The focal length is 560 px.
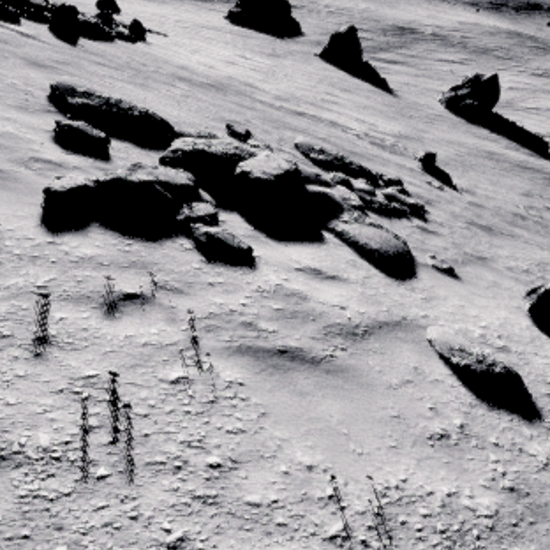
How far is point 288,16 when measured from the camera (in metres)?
42.6

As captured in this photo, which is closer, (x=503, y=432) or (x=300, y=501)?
(x=300, y=501)

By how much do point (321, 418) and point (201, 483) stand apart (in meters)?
1.15

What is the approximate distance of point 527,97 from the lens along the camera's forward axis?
106 ft

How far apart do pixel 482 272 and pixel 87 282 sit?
21.3ft

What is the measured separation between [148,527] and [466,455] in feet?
8.49

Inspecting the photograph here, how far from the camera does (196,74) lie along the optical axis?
16.4 metres

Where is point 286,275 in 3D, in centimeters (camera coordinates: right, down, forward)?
(17, 0, 641)

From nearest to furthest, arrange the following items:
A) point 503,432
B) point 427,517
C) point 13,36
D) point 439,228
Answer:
point 427,517
point 503,432
point 439,228
point 13,36

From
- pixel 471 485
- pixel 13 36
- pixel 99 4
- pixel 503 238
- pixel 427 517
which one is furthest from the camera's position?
pixel 99 4

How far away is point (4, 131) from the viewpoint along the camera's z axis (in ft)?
25.2

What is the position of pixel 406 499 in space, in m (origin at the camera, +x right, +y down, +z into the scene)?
(0.94, 1.57, 3.90)

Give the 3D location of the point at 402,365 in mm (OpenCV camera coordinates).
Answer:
(1271, 886, 5406)

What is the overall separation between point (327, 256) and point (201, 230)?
1.77 m

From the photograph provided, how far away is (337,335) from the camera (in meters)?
5.53

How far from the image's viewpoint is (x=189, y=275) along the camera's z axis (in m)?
5.79

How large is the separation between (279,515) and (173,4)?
147 ft

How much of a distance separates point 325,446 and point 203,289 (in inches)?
83.6

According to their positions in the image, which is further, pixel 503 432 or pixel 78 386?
pixel 503 432

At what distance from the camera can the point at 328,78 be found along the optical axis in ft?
85.6

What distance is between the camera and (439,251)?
31.1 ft

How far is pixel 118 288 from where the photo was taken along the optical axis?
5.26 metres
